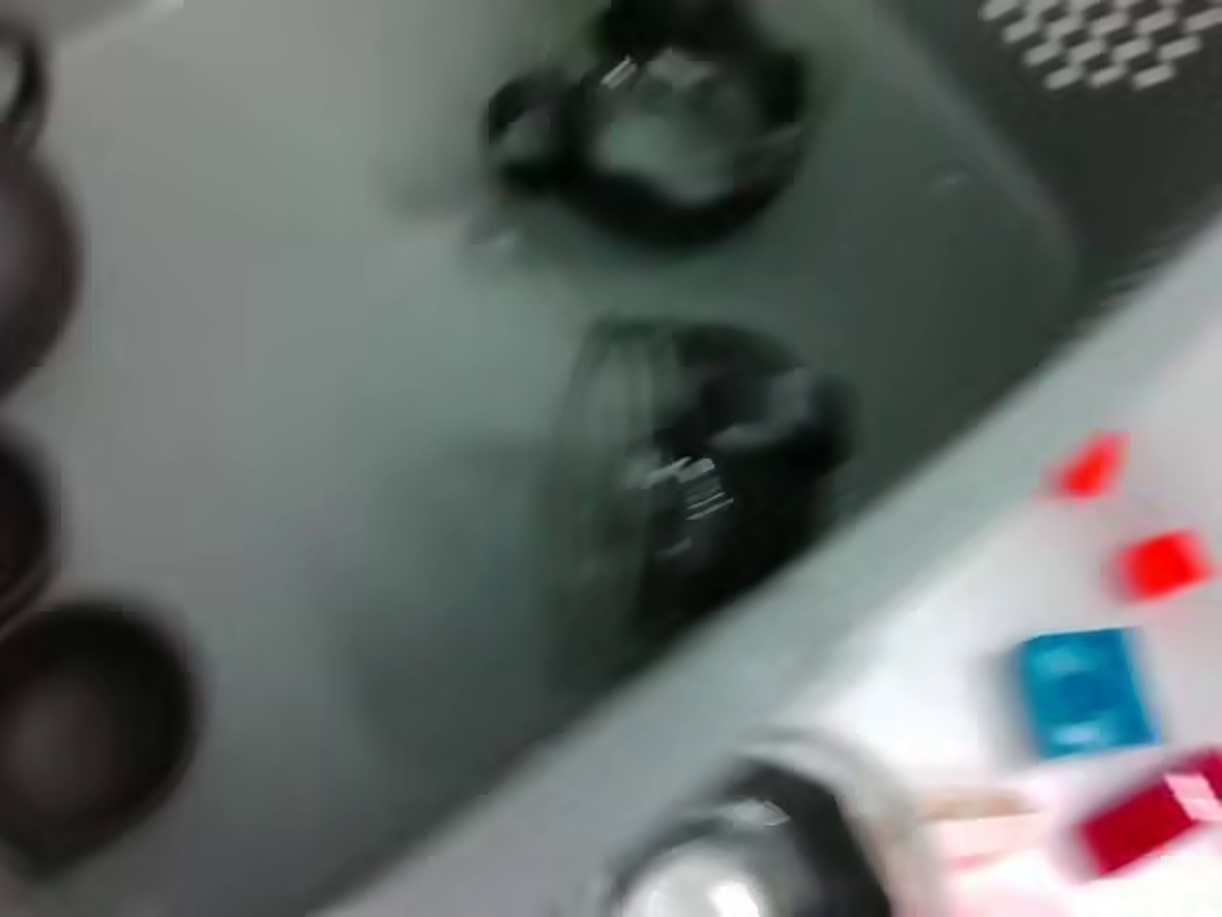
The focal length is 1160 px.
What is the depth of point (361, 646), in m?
0.275
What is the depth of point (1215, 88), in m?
0.306
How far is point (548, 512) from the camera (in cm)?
29.6
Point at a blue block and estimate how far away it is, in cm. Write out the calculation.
Position in the image: (1079, 688)
Endpoints: (1077, 634), (1094, 751)
Span in the image = sqrt((1094 - 1077)**2 + (751 - 634)**2) = 118 px
Real span ~ 3.0 cm
Depth = focal length * real span / span in the image = 1160 * 3.0 / 118 = 29.5 cm
